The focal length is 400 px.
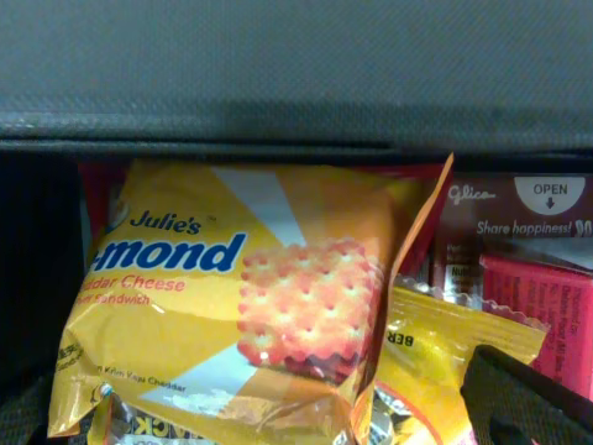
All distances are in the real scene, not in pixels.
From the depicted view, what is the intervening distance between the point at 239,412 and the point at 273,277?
0.025 m

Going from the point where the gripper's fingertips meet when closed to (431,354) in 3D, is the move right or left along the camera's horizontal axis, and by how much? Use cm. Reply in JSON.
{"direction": "right", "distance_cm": 3.6}

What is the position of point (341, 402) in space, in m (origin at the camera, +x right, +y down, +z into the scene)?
(0.008, 0.033, 0.073)

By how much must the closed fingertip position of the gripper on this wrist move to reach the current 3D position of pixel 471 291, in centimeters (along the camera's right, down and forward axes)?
(6.0, -1.2, 3.4)

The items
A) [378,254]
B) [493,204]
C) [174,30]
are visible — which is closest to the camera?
[174,30]

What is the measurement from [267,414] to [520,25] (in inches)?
3.24

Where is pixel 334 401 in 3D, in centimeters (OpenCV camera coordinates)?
(0.7, 3.2, 7.3)

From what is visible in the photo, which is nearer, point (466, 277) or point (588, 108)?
point (588, 108)

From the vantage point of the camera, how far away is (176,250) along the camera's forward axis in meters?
0.079

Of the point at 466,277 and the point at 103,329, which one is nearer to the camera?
the point at 103,329

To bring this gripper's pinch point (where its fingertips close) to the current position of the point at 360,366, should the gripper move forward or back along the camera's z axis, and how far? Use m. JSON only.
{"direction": "back", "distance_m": 0.020}

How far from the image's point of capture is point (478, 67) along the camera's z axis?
0.067 metres

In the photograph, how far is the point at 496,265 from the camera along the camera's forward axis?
11.0cm

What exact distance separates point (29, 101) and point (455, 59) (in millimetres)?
65

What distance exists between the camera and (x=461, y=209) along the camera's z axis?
12.7 cm

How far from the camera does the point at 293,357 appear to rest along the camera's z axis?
73mm

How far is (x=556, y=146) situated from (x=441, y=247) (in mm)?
60

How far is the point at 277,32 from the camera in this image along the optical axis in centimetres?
6.2

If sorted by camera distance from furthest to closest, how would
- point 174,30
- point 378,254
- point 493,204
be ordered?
point 493,204 > point 378,254 > point 174,30

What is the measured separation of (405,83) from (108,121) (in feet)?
0.148

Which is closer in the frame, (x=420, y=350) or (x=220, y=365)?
(x=220, y=365)

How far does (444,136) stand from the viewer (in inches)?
2.59

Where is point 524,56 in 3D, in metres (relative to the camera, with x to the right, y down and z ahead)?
(0.039, -0.028, 0.069)

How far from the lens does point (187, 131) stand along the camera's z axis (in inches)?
2.26

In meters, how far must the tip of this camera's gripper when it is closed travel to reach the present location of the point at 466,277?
0.070

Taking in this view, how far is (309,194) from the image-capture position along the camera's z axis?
3.32 inches
